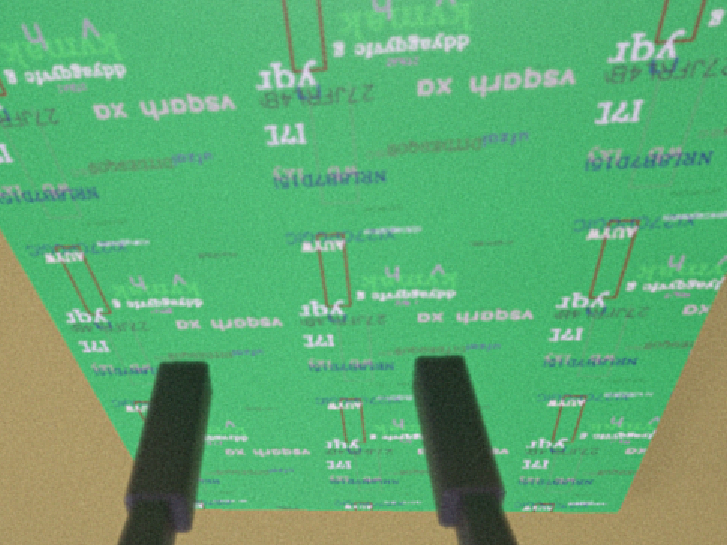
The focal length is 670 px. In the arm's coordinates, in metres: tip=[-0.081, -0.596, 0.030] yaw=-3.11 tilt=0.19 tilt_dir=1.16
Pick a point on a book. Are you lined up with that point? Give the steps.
Book: pixel (345, 156)
Going straight down, the gripper lands at: (324, 220)
Error right in the image ≈ 0.005 m
Error up in the image ≈ 0.017 m
Image right, in the arm's axes = (cos(yaw), sin(yaw)) = (cos(-3.11), sin(-3.11)) = (-1.000, -0.032)
Image up, in the arm's axes = (-sin(yaw), cos(yaw)) = (0.032, -1.000)
Move = error right · image right + error up · image up = 0.005 · (-1.000, -0.032) + 0.017 · (0.032, -1.000) = (-0.004, -0.017) m
Goal = tip + move = (-0.081, -0.596) + (-0.004, -0.017) = (-0.085, -0.613) m
Length of the move = √((-0.004)² + (-0.017)²) = 0.017 m
Lined up (within 0.02 m)? 0.017 < 0.02, so yes
